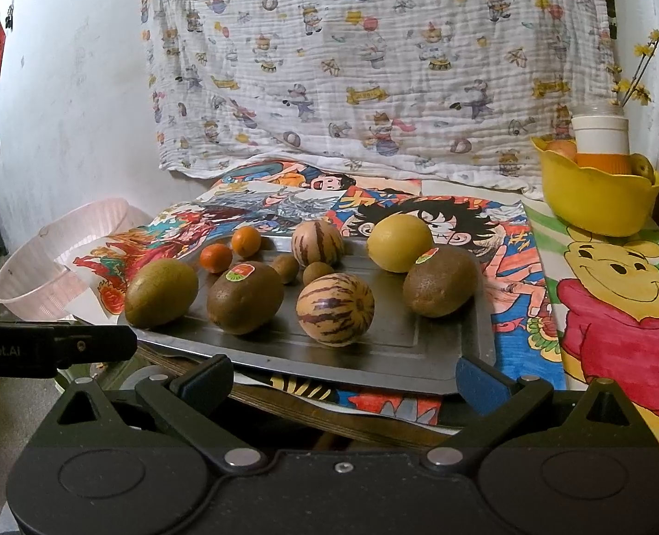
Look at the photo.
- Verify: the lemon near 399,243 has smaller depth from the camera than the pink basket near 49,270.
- yes
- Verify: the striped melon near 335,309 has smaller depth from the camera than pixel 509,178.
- yes
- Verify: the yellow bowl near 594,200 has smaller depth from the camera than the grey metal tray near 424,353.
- no
